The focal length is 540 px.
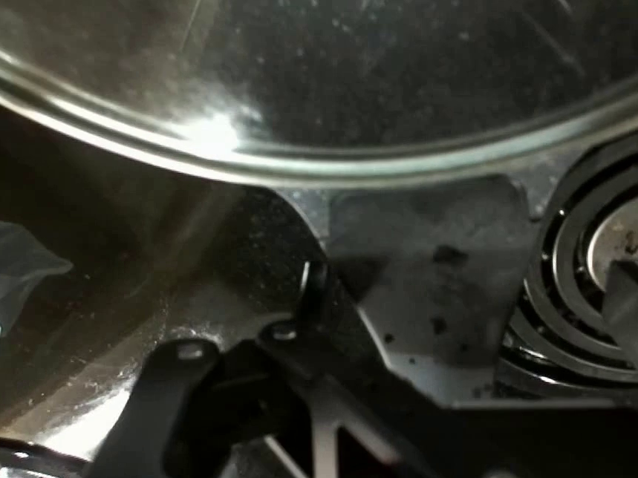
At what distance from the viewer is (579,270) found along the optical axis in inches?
8.11

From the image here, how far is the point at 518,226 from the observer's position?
0.439ft

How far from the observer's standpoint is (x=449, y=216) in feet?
0.44

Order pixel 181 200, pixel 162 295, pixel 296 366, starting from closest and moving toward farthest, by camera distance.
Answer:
pixel 296 366
pixel 181 200
pixel 162 295

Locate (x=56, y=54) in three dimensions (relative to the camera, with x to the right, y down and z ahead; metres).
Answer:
(-0.060, -0.043, 0.133)

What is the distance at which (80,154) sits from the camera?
224 millimetres

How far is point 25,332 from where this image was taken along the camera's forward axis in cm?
29.0

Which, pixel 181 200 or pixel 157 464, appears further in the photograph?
pixel 181 200

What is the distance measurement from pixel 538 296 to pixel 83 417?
10.24 inches

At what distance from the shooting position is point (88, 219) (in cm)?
24.2

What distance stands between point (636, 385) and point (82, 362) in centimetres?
27.4

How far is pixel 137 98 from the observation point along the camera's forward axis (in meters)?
0.14

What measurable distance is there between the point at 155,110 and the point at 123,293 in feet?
0.49

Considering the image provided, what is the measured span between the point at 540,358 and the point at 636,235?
73mm

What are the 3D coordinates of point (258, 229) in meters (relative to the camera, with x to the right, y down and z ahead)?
(-0.025, -0.004, 0.231)

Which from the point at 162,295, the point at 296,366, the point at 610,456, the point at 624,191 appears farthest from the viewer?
the point at 162,295

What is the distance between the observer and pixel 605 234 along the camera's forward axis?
194mm

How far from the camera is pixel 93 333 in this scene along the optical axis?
0.28 m

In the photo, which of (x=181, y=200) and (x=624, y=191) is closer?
(x=624, y=191)

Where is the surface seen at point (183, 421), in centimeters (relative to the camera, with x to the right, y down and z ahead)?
(-2.2, 3.0, 9.3)

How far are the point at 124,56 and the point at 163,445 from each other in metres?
0.09
